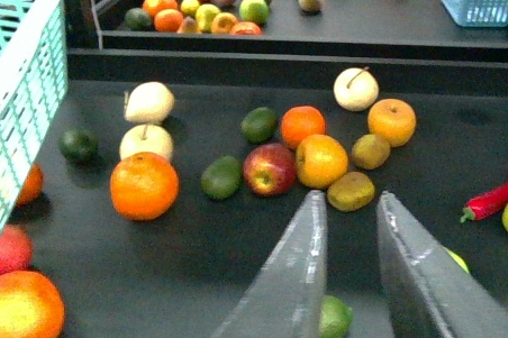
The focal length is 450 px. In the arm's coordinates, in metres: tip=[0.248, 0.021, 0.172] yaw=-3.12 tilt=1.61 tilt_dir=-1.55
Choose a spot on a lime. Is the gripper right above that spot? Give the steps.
Lime: at (333, 322)
Spot straight below the gripper: below the image
Gap right in the image ≈ 0.007 m
Gap up in the image ≈ 0.234 m
Image right, in the arm's axes = (cos(yaw), sin(yaw)) = (cos(-3.12), sin(-3.12)) = (-1.000, -0.022)
Image up, in the arm's axes = (-sin(yaw), cos(yaw)) = (0.022, -1.000)
Move = gap right · image right + gap up · image up = 0.007 · (-1.000, -0.022) + 0.234 · (0.022, -1.000) = (-0.002, -0.234) m
Goal = tip + move = (0.248, 0.021) + (-0.002, -0.234) = (0.246, -0.213) m
Distance to move = √((-0.002)² + (-0.234)²) = 0.234 m
Lined up (within 0.02 m)? 0.234 ≥ 0.02, so no
